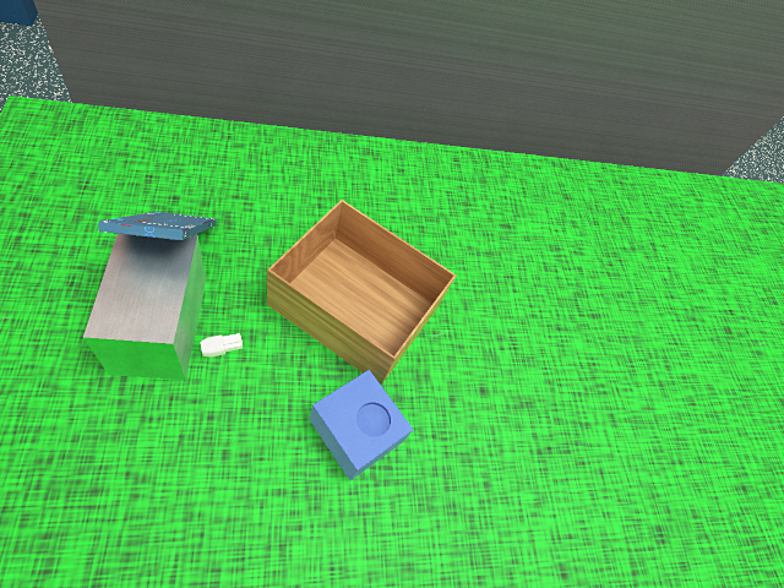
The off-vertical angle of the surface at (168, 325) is 90 deg.
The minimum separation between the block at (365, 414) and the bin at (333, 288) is 10 millimetres.
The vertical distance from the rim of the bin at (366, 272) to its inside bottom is 57 millimetres.
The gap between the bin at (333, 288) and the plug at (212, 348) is 41 millimetres.
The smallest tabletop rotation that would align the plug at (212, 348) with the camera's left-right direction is 19 deg.
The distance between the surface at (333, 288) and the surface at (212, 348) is 127 millimetres.
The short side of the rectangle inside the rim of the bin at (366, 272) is 102 millimetres.
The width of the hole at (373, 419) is 28 millimetres.
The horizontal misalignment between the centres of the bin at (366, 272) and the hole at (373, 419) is 123 millimetres.
